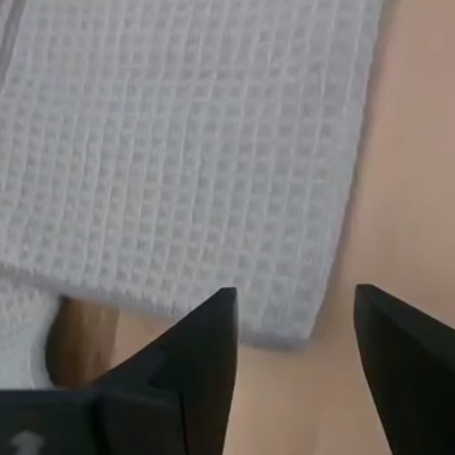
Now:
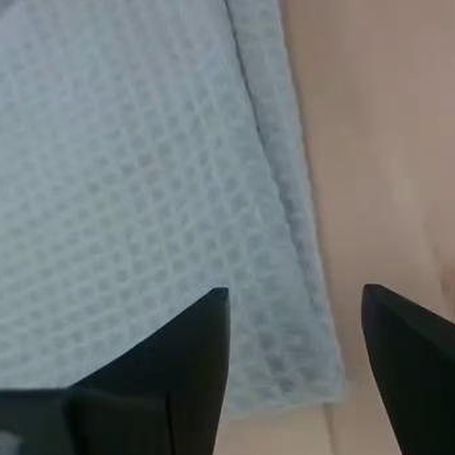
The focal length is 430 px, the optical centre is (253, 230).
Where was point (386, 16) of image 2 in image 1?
out of view
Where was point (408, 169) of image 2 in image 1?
out of view
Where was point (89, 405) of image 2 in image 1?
on the gripper
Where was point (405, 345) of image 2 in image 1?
on the gripper
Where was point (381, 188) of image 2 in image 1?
out of view
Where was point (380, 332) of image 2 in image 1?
on the gripper
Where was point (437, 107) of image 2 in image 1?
out of view
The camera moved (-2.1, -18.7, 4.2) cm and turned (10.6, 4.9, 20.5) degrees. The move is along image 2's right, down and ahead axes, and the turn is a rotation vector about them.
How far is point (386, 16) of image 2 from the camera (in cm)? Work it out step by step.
Match in image 1: out of view, so can't triangulate
Depth: about 14.5 cm
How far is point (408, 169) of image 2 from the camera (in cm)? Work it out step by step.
Match in image 1: out of view, so can't triangulate
Depth: about 13.6 cm
